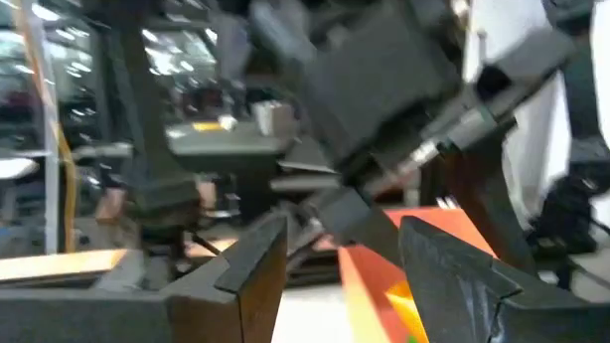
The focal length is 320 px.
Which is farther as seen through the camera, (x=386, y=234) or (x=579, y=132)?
(x=579, y=132)

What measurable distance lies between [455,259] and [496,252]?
0.329 ft

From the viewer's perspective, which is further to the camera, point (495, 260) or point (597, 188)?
point (597, 188)

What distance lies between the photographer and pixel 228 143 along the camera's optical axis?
1.015 metres

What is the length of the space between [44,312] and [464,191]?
0.163m

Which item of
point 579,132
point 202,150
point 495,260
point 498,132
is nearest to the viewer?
point 495,260

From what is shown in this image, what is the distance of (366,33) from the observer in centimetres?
11.1

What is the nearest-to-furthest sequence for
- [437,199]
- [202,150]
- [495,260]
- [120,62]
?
1. [495,260]
2. [120,62]
3. [437,199]
4. [202,150]

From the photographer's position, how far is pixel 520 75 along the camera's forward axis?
0.465 feet

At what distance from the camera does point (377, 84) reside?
0.111m

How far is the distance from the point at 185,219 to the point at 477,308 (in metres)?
0.378

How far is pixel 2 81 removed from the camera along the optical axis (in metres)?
2.279

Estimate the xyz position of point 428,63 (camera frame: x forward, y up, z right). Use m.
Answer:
(0.107, 0.036, 0.041)

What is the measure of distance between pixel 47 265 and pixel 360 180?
57.9 centimetres

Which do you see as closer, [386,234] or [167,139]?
[386,234]

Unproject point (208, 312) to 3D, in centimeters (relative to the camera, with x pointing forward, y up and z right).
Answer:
(4.8, -2.1, -1.4)

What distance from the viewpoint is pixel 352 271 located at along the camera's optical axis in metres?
0.262

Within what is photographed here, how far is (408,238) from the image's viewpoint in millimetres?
96

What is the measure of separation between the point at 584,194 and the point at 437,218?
286mm

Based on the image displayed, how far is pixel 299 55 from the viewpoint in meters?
0.168

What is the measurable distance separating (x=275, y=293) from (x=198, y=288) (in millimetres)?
33

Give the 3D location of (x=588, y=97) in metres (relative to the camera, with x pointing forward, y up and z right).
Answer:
(0.493, 0.113, 0.438)

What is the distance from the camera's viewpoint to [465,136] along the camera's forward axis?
14.4cm
